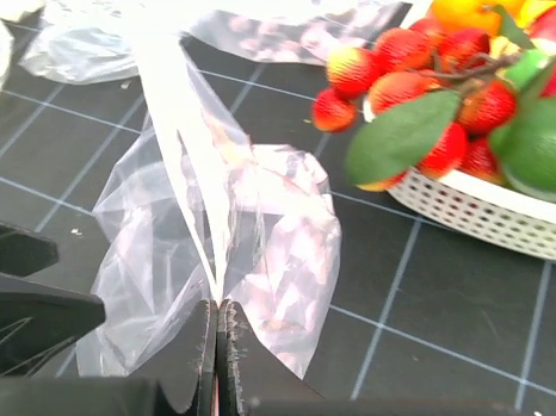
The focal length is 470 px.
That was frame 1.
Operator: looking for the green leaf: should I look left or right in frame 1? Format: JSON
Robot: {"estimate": "right"}
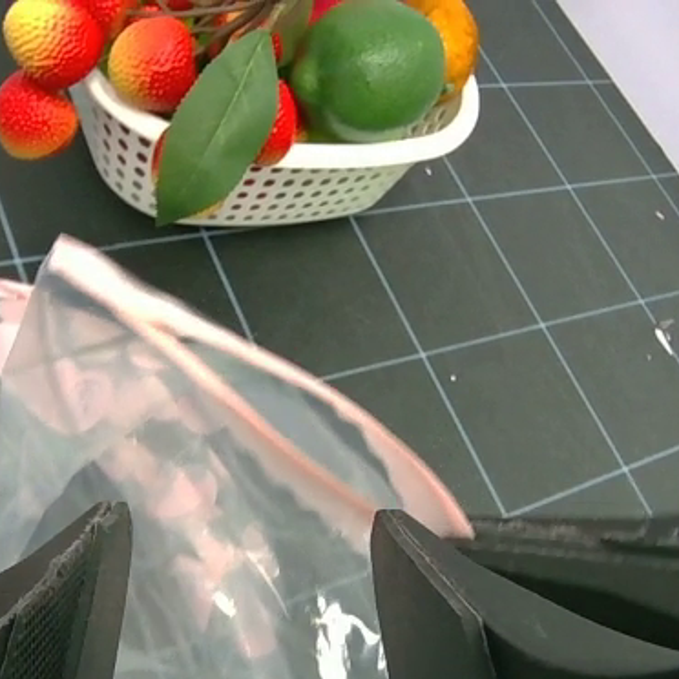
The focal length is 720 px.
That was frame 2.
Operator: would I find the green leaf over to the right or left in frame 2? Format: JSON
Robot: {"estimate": "left"}
